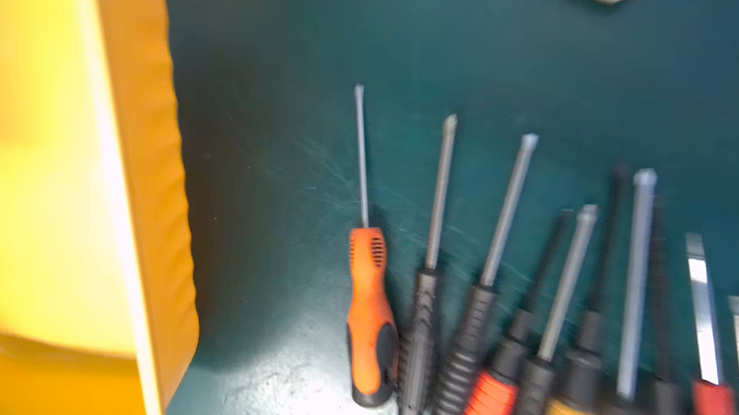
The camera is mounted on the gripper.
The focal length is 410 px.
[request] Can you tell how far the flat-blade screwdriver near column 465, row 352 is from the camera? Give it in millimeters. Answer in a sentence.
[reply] The range from the camera to the flat-blade screwdriver near column 465, row 352 is 200 mm.
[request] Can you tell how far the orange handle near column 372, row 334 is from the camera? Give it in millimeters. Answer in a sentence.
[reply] The range from the camera to the orange handle near column 372, row 334 is 206 mm.
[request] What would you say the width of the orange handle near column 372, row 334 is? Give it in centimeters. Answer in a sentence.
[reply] The estimated width of the orange handle near column 372, row 334 is 2.3 cm.
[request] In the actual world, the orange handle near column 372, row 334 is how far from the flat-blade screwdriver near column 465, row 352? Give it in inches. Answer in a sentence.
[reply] The flat-blade screwdriver near column 465, row 352 lies at a distance from the orange handle near column 372, row 334 of about 1.8 in.
